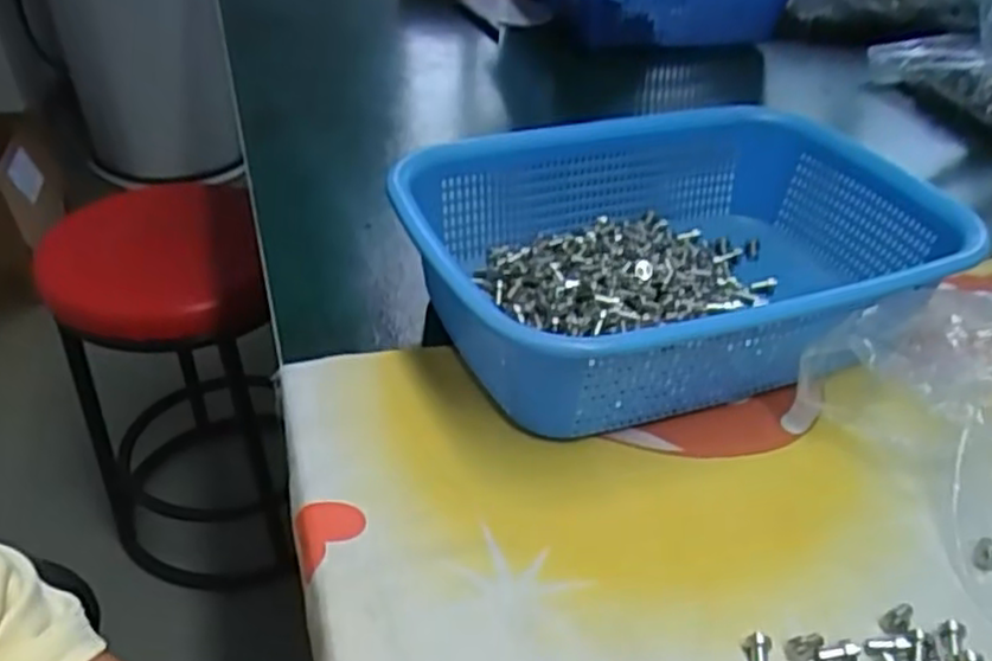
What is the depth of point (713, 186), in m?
0.422
